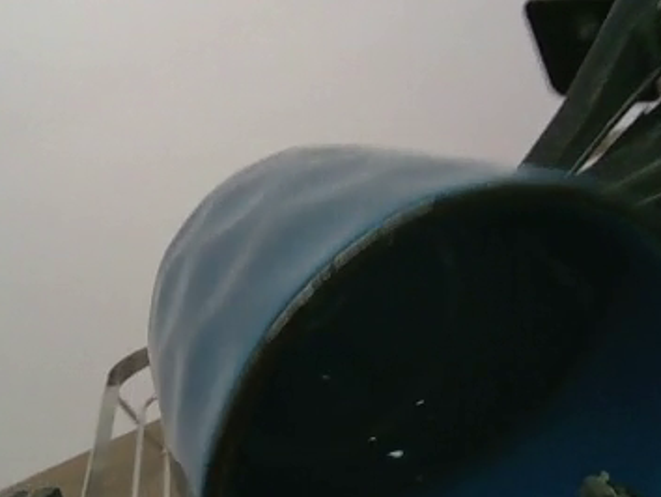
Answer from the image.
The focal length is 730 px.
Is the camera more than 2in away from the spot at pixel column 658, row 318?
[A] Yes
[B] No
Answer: [A]
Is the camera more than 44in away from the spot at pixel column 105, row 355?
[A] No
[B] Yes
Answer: [A]
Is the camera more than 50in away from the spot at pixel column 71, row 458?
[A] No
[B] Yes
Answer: [A]
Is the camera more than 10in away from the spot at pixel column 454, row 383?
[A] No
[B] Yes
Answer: [A]
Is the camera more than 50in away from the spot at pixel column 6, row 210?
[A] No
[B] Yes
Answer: [A]
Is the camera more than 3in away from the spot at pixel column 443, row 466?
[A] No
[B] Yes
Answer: [B]
